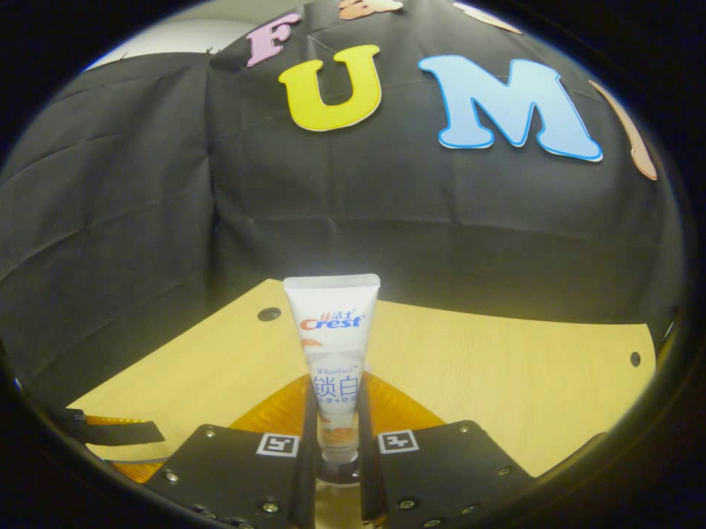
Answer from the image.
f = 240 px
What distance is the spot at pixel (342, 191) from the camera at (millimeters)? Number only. 581
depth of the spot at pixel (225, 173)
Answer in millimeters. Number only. 744
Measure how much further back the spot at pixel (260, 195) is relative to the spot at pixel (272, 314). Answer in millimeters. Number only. 207
